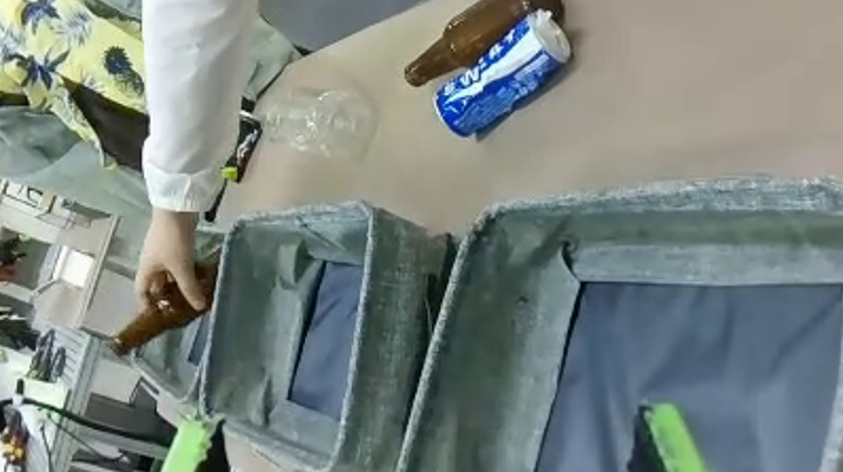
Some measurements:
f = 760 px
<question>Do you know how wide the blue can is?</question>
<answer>Approximately 51 mm</answer>
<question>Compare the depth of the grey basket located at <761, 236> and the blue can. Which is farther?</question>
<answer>The blue can</answer>
